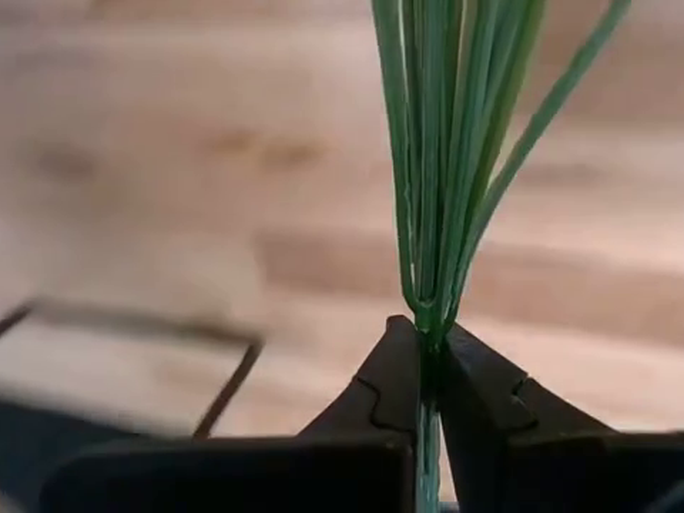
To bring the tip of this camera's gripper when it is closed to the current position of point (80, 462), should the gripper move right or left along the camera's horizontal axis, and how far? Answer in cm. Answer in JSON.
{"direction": "left", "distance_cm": 4.2}

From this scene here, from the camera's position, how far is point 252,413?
0.357m

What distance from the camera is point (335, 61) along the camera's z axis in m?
0.173

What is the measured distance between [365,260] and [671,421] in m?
0.172

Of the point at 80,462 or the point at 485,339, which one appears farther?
the point at 485,339

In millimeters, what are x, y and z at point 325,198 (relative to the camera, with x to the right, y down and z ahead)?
(-7, -26, 211)

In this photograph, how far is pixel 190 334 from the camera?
0.323 metres

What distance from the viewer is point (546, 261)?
7.36 inches

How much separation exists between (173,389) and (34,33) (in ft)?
0.854

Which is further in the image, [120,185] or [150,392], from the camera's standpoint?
[150,392]

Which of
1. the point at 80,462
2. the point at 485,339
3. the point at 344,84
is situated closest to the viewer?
the point at 80,462

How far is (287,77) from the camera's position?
18.4 cm

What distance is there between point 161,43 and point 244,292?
5.29 inches

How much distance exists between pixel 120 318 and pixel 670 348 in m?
0.337

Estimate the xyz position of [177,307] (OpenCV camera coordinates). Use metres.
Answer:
(-0.105, 0.032, 0.309)

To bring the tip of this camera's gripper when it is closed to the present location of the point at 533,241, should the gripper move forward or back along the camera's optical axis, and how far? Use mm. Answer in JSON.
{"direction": "forward", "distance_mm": 76}

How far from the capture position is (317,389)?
306mm

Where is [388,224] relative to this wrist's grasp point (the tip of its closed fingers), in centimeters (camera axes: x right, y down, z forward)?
(-0.1, -3.3, 9.9)

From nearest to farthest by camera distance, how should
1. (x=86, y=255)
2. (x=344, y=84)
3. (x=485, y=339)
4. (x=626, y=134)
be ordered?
1. (x=626, y=134)
2. (x=344, y=84)
3. (x=485, y=339)
4. (x=86, y=255)

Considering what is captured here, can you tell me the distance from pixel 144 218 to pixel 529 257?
0.675 ft

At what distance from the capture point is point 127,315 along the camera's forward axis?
1.107 ft

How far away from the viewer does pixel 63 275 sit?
13.25 inches

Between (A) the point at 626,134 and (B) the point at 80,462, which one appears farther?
(A) the point at 626,134

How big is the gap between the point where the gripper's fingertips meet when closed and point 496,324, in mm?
122

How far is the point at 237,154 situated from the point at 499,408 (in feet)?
0.595

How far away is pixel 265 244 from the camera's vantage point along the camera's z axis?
0.244 m

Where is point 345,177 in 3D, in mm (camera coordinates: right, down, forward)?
(2, -34, 201)
